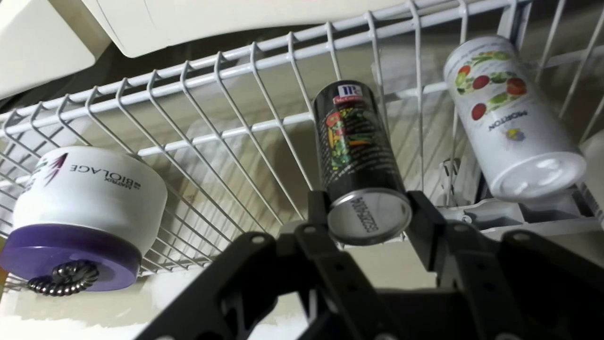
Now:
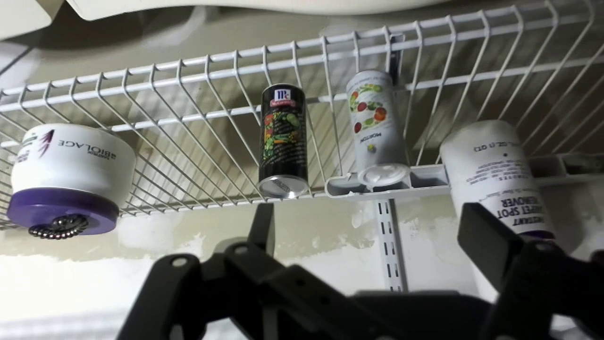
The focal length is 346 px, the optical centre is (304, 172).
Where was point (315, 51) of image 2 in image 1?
[401, 19]
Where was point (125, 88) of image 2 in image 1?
[151, 91]
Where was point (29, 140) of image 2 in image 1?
[38, 167]
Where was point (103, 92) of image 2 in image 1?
[124, 99]
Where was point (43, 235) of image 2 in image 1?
[42, 290]
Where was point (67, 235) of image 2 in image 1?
[71, 290]
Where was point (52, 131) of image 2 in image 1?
[65, 155]
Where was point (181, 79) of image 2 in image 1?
[220, 73]
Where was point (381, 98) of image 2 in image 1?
[511, 67]
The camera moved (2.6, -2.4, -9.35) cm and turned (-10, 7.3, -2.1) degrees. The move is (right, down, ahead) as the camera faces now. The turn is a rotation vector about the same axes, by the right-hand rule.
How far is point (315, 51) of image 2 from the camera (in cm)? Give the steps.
Match in image 1: (401, 19)
Lens distortion: small
Without the rotation = (401, 19) rotated by (10, -7.3, 2.1) degrees = (369, -51)
Shift in y = -51 - 51 = -102 px
Pixels from centre = -51 - 172 = -223 px
Depth = (focal length * move down - pixels from centre * move ahead) / shift = (346 * (-2.4) - (-223) * (-9.35)) / (-102) = (-830.4 - 2085.05) / (-102) = -2915.45 / (-102) = 28.6 cm
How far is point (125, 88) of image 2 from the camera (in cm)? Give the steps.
Match in image 1: (151, 91)
Lens distortion: small
Without the rotation = (151, 91) rotated by (10, -7.3, 2.1) degrees = (87, 8)
Shift in y = 8 - 88 = -80 px
Pixels from centre = 8 - 172 = -164 px
Depth = (focal length * move down - pixels from centre * move ahead) / shift = (346 * (-2.4) - (-164) * (-9.35)) / (-80) = (-830.4 - 1533.4) / (-80) = -2363.8 / (-80) = 29.5 cm
